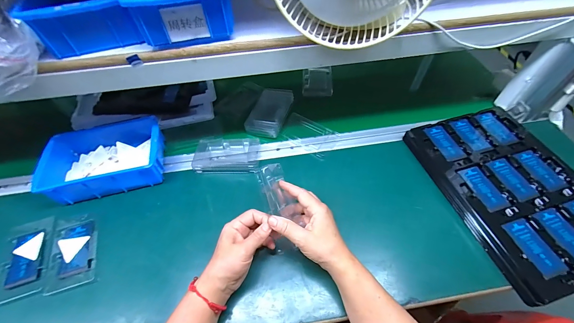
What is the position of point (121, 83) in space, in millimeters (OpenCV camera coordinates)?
(-262, -123, 408)

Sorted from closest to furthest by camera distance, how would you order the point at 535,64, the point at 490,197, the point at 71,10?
the point at 71,10, the point at 490,197, the point at 535,64

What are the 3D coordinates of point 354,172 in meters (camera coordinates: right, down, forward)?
(0.135, 0.023, 0.518)

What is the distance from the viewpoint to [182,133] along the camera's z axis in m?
0.574

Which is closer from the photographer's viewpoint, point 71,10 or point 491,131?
point 71,10

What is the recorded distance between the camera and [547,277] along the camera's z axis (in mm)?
367

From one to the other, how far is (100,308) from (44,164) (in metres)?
0.270

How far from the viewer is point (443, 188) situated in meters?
0.474

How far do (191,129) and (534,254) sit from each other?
653mm

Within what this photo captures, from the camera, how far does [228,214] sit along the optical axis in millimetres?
461

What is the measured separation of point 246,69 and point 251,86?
247mm

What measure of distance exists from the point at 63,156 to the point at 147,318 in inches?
13.85

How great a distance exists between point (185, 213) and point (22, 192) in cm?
36.7

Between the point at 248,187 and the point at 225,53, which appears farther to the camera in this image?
the point at 248,187

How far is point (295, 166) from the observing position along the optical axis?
1.670ft

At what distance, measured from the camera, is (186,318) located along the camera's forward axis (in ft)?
1.067

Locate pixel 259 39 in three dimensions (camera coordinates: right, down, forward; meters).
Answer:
(-0.040, -0.178, 0.376)

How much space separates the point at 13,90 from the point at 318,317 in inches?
19.81

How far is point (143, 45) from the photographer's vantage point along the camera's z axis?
36.2 cm

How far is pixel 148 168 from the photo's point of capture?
0.455 metres

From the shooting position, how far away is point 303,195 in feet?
1.275

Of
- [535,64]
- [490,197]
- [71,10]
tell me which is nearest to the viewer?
[71,10]

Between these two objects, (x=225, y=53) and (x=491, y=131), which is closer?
(x=225, y=53)
